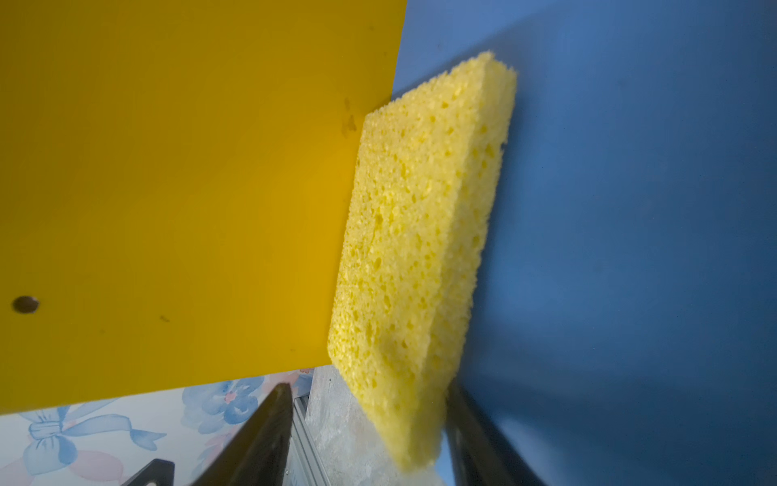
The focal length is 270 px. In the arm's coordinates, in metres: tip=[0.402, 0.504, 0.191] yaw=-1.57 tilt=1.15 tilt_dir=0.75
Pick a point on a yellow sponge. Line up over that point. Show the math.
Yellow sponge: at (433, 139)
Spot straight below the gripper: (389, 393)
Gap right in the image ≈ 0.033 m
Gap up in the image ≈ 0.081 m
Image right, in the arm's axes = (cos(yaw), sin(yaw)) = (cos(-1.57), sin(-1.57)) = (0.001, -1.000)
Image up, in the arm's axes = (-sin(yaw), cos(yaw)) = (1.000, 0.001)
Move = gap right × image right + gap up × image up = 0.033 × (0.001, -1.000) + 0.081 × (1.000, 0.001) = (0.081, -0.033) m
New position = tip + move = (0.402, 0.504) + (0.081, -0.033) = (0.483, 0.471) m
Distance to move = √(0.081² + (-0.033)²) = 0.087 m
Lined up to begin with (within 0.02 m)? 0.087 ≥ 0.02, so no
